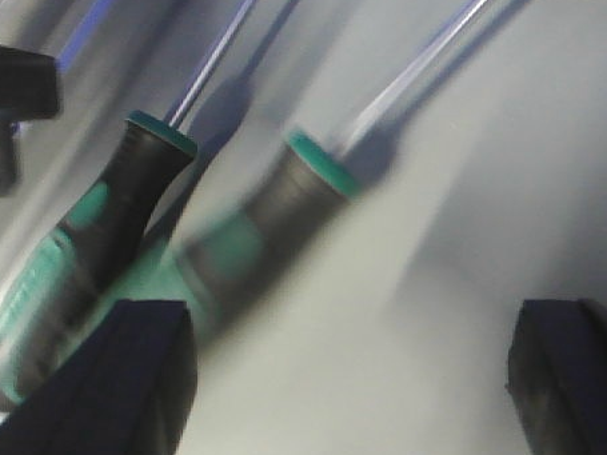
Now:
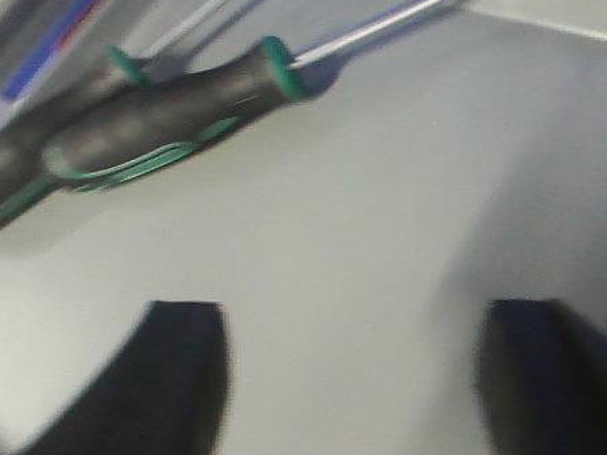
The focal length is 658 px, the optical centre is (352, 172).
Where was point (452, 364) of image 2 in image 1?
[486, 437]
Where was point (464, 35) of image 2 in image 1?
[490, 14]
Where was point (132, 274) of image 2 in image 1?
hidden
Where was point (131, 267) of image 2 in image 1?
hidden
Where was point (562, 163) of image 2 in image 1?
out of view
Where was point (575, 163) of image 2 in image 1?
out of view
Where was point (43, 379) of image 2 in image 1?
hidden
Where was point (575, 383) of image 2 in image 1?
on the gripper
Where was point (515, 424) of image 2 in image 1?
on the gripper
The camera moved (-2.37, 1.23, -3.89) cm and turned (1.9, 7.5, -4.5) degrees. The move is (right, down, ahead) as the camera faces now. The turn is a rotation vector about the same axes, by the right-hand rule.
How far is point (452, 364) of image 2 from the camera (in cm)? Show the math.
In image 1: (486, 437)
Lens distortion: small
With the camera's turn undone = (486, 437) rotated by (-1.9, -7.5, 4.5) degrees = (378, 465)
Parallax in y = 465 − 364 = 101 px
Pixels from centre = 465 − 172 = 293 px
Depth = (focal length × move down − pixels from centre × move ahead) ÷ parallax = (658 × 1.23 − 293 × (-3.89)) ÷ 101 = (809.34 − (-1139.77)) ÷ 101 = 1949.11 ÷ 101 = 19.3 cm
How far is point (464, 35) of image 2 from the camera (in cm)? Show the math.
In image 1: (490, 14)
Lens distortion: small
With the camera's turn undone = (490, 14) rotated by (-1.9, -7.5, 4.5) degrees = (412, 47)
Parallax in x = 412 − 464 = -52 px
Pixels from centre = 412 − 352 = 60 px
Depth = (focal length × move right − pixels from centre × move ahead) ÷ parallax = (658 × (-2.37) − 60 × (-3.89)) ÷ (-52) = (-1559.46 − (-233.4)) ÷ (-52) = -1326.06 ÷ (-52) = 25.5 cm
